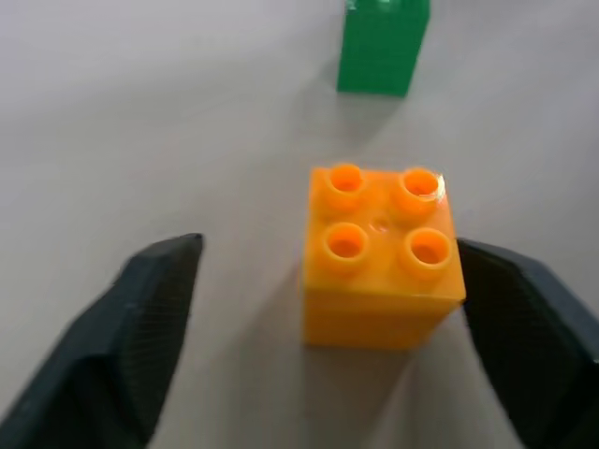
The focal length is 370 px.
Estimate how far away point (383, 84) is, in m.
0.155
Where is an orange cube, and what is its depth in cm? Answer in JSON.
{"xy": [384, 257], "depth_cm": 7.8}
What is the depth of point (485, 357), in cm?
8.2
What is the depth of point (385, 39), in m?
0.143
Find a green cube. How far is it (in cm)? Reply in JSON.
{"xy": [382, 47], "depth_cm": 14.5}
